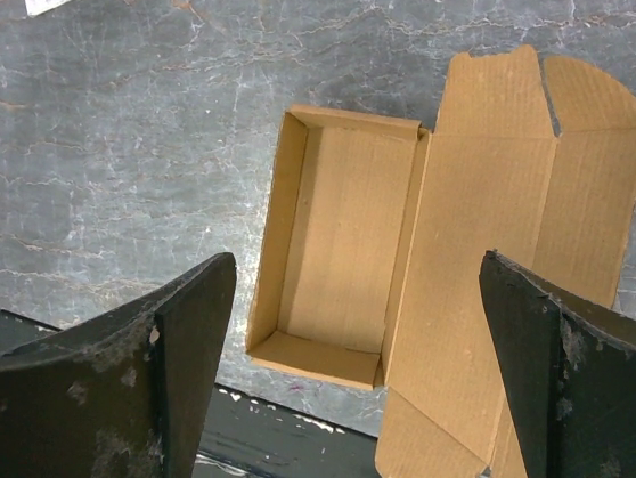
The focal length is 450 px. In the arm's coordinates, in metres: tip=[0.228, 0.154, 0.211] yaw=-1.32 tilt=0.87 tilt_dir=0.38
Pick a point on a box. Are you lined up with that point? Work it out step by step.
Box: pixel (389, 209)
Spot straight below the gripper: (397, 227)
Offset right in the picture ~ -0.006 m
Offset up in the picture ~ 0.014 m
Picture right, in the arm's axes = (cos(yaw), sin(yaw)) = (cos(-1.32), sin(-1.32)) = (0.248, -0.969)
Picture up, in the arm's axes = (-sin(yaw), cos(yaw)) = (0.969, 0.248)
Move = offset right * picture right + offset up * picture up = -0.006 * (0.248, -0.969) + 0.014 * (0.969, 0.248) = (0.012, 0.009) m
Goal = tip + move = (0.228, 0.154) + (0.012, 0.009) = (0.240, 0.163) m
Distance to move = sqrt(0.012**2 + 0.009**2) = 0.015 m
Lined up (within 0.02 m)? 0.015 < 0.02, so yes
